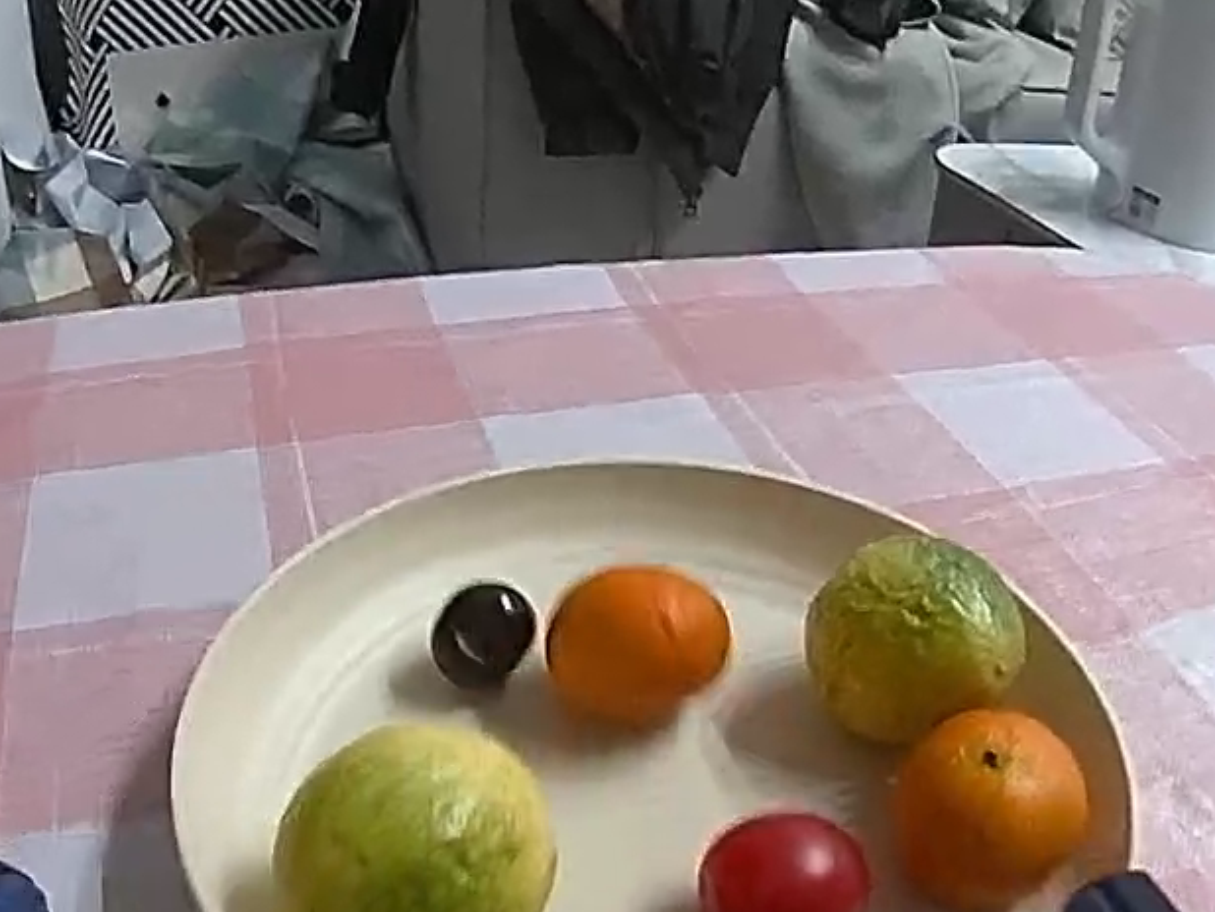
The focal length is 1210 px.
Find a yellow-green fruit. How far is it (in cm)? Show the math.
Position in the image: (413, 854)
Edges: (284, 903), (548, 819)
Apparent span = √((548 − 284)² + (903 − 819)²) = 277 px
True span ≈ 4.6 cm
Depth = focal length × true span / apparent span = 1210 × 4.6 / 277 = 20.1 cm
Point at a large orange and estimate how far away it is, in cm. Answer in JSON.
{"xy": [993, 793], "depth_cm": 21.3}
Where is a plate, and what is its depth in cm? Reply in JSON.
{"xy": [327, 649], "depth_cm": 27.4}
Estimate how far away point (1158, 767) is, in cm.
26.2
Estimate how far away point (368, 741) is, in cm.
20.0
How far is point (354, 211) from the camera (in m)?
1.564
